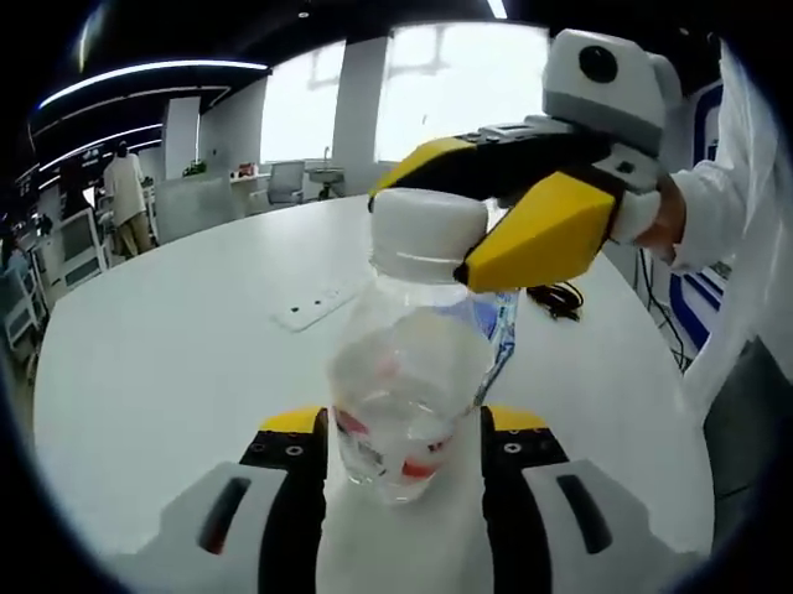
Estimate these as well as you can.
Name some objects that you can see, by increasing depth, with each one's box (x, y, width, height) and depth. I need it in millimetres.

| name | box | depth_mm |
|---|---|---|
| white power strip | [271, 280, 95, 53] | 304 |
| blue plastic packet | [473, 292, 46, 114] | 332 |
| coiled black cable | [527, 282, 57, 40] | 421 |
| gray office chair | [268, 161, 37, 44] | 2535 |

